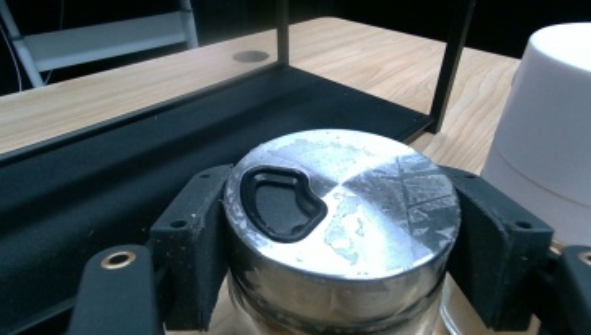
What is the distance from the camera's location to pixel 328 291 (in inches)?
2.47

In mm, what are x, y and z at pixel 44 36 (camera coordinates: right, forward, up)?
(-1071, 1504, 559)

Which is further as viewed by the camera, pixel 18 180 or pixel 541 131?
pixel 18 180

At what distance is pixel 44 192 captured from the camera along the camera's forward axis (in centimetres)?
19.8

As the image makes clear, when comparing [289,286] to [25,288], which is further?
[25,288]

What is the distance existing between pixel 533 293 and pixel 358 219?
0.037 m

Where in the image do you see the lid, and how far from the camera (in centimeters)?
[342,209], 7.4 centimeters

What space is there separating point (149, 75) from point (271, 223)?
350mm

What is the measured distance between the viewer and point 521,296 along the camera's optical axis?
7.0 centimetres

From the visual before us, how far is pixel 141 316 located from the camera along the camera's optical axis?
53 mm

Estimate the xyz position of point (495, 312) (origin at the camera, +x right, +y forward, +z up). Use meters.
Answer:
(0.041, 0.072, -0.030)

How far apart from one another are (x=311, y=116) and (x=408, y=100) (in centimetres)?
11.2

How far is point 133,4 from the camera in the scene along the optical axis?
71.85 inches

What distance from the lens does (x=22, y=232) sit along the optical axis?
172 millimetres

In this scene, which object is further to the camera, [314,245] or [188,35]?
[188,35]

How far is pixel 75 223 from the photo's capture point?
0.179 meters

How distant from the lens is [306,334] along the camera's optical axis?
6.9 centimetres

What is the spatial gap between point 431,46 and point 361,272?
48.8 centimetres
